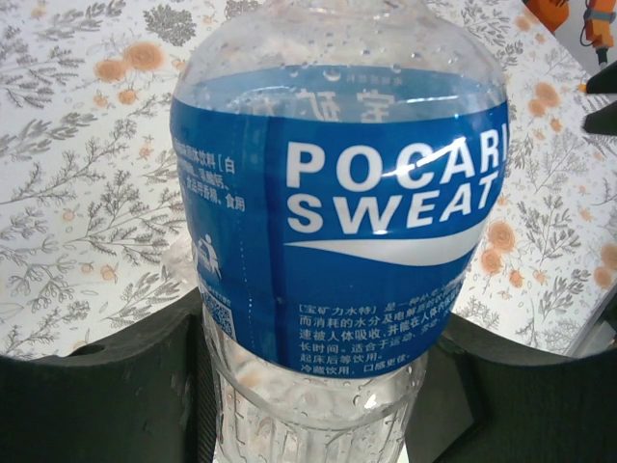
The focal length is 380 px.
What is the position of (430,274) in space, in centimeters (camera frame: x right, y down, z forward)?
(2.1, 0.7, 6.3)

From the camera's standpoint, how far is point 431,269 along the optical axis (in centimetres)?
6.3

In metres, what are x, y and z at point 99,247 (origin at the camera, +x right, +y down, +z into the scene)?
(-0.194, 0.014, 0.355)

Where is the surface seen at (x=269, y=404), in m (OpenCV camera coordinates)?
(-0.008, 0.038, 0.083)

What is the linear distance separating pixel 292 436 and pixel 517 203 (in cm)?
51.5

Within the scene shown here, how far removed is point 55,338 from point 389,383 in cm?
34.2

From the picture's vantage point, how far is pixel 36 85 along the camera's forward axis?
0.388 meters

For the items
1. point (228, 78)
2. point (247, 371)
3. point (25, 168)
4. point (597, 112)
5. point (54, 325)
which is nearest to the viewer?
point (228, 78)

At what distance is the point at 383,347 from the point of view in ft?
0.223

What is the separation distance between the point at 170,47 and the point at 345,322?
47.8 cm

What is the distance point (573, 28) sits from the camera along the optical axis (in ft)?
2.237

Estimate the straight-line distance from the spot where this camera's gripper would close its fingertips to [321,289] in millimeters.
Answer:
91

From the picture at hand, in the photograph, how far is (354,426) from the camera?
8.5cm

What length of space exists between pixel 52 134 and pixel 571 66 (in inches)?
30.36

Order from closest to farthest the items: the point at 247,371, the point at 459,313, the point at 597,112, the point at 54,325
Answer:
1. the point at 247,371
2. the point at 597,112
3. the point at 54,325
4. the point at 459,313

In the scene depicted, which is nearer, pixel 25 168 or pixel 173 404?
pixel 173 404

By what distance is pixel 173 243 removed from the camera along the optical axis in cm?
37.4

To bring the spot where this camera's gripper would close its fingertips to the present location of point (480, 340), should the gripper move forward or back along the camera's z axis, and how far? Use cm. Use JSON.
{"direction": "back", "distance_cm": 7.0}

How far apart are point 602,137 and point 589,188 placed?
0.111 m

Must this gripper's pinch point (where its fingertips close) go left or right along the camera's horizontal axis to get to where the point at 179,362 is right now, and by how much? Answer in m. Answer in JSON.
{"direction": "left", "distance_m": 0.031}

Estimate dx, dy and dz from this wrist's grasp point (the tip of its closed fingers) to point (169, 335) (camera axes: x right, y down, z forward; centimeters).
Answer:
(-3.2, 0.5, -6.4)

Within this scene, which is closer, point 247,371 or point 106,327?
point 247,371

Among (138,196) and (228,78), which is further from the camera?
(138,196)

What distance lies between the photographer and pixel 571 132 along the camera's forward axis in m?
0.577

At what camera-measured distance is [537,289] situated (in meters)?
0.468

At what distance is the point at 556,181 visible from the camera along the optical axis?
0.536 m

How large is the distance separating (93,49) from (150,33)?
0.068 meters
